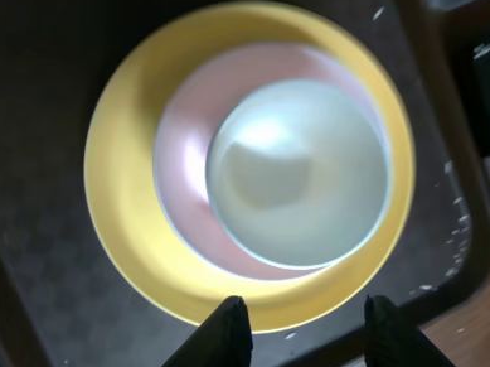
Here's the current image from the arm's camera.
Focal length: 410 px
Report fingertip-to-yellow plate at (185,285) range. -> Distance is 0.16 m.
